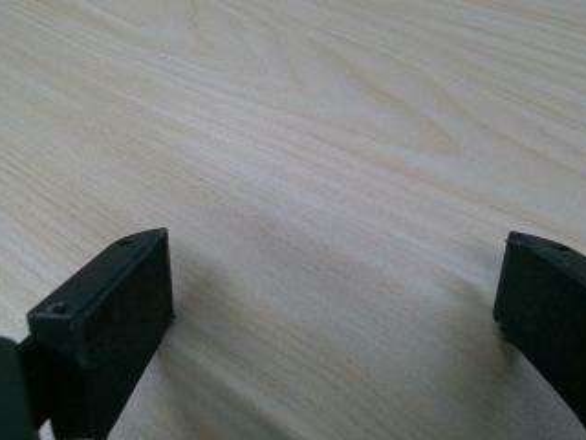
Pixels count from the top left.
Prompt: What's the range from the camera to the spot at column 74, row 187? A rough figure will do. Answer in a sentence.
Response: The depth is 12 cm.

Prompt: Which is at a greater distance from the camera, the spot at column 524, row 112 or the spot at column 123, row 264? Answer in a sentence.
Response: The spot at column 524, row 112 is more distant.

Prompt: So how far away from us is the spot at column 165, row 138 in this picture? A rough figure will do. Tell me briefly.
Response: Close to 13 cm.

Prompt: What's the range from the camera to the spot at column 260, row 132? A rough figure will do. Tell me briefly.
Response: Close to 13 cm.

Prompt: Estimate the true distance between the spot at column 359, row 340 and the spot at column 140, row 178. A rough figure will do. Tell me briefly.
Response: approx 8 cm

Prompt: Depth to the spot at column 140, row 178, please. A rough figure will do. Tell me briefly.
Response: 12 cm or so.

